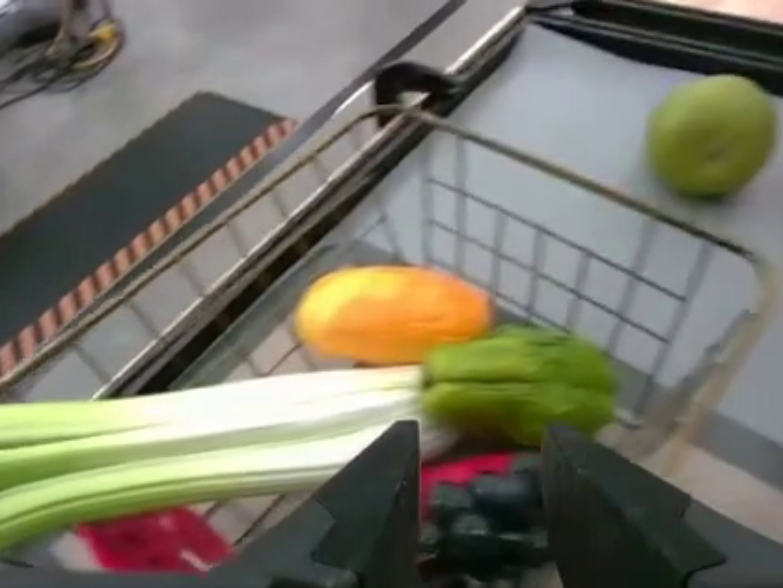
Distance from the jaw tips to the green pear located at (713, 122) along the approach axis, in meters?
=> About 0.306 m.
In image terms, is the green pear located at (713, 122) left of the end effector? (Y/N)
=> N
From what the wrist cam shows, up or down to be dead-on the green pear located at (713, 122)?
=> Up, in the image.
